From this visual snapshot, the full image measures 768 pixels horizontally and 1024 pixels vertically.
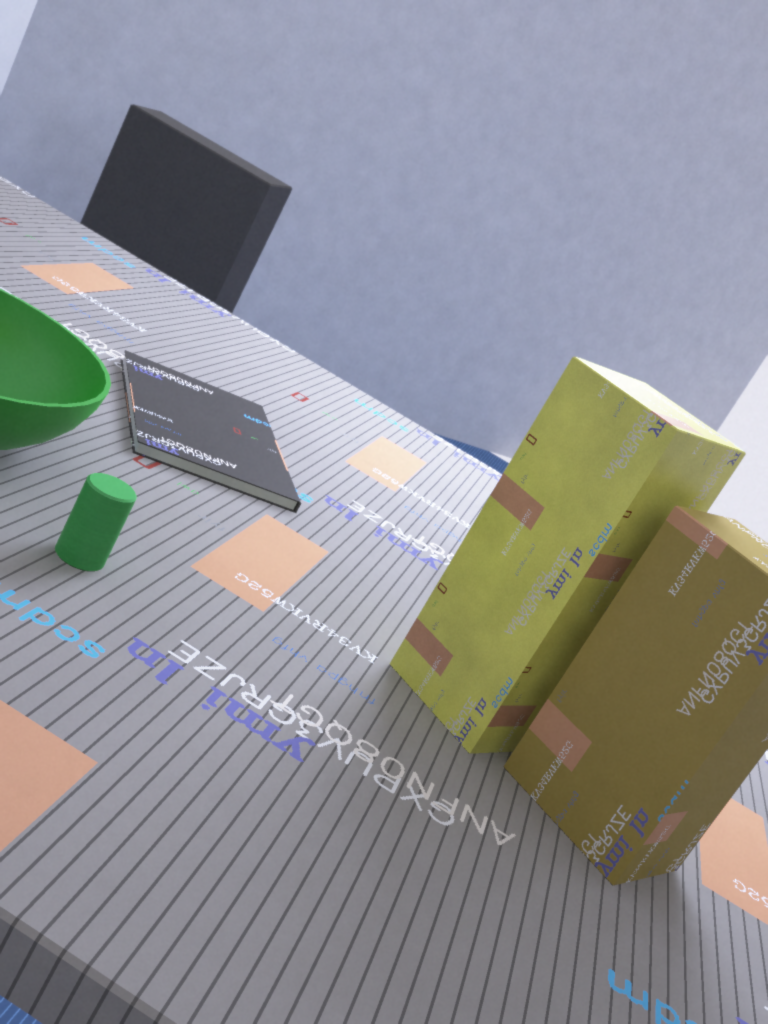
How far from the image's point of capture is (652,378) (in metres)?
5.516

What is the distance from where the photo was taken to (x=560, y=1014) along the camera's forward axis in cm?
46.0

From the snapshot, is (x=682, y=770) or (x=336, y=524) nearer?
(x=682, y=770)

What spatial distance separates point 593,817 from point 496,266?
14.217 ft

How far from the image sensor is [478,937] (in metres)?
0.477

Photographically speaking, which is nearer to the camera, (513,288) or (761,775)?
(761,775)

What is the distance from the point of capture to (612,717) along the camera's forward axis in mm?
577

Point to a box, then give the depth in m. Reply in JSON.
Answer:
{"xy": [659, 703], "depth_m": 0.560}

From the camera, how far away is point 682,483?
1.904ft

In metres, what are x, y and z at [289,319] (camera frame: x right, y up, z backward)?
(-0.363, 0.738, -4.422)

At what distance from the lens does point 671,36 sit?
4529 millimetres

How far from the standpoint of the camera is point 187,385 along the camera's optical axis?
89.2 cm

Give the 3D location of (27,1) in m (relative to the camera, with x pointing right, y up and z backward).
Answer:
(-0.519, 0.744, -1.679)

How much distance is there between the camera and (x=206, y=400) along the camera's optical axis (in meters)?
0.883

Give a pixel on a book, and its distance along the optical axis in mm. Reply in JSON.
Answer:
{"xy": [204, 432], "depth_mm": 818}

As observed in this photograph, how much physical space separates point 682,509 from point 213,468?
33.0 centimetres

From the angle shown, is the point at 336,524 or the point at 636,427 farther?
the point at 336,524

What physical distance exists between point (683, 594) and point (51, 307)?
1.930 ft

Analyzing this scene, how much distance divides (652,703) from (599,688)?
0.101ft
